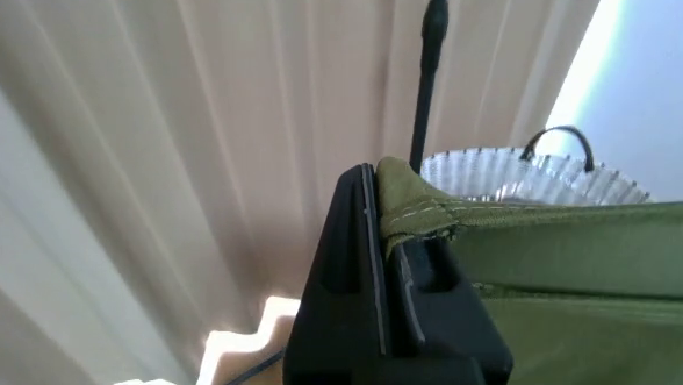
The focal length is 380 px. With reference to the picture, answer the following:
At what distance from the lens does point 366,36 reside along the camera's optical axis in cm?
69.4

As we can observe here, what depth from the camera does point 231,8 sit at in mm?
546

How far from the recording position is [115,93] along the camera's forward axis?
20.55 inches

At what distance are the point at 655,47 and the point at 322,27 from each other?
0.924m

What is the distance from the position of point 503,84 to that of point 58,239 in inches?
39.92

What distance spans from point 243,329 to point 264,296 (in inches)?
3.79

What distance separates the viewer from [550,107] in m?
1.239

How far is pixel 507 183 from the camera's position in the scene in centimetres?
93.1

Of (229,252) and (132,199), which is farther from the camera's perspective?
(229,252)

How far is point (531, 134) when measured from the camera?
1.269 metres

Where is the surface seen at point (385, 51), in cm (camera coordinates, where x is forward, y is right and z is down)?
(72.4, 8.2, -26.7)

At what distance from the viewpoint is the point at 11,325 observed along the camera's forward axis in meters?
0.666

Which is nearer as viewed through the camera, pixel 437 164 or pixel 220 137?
pixel 220 137

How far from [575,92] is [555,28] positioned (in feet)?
1.013

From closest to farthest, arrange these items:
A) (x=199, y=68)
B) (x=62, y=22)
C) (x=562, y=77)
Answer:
(x=62, y=22) → (x=199, y=68) → (x=562, y=77)

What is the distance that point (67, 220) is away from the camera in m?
0.504

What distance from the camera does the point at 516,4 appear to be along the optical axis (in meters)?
0.854

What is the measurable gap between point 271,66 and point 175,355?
2.051 feet

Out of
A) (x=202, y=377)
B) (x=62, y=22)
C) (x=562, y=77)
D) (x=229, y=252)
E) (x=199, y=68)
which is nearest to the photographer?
(x=62, y=22)

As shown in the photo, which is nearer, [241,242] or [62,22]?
[62,22]

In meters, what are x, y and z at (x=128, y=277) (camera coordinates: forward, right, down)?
(0.627, -0.352, 0.140)

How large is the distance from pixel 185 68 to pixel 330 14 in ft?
0.850

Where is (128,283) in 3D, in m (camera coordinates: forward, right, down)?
(0.623, -0.349, 0.149)
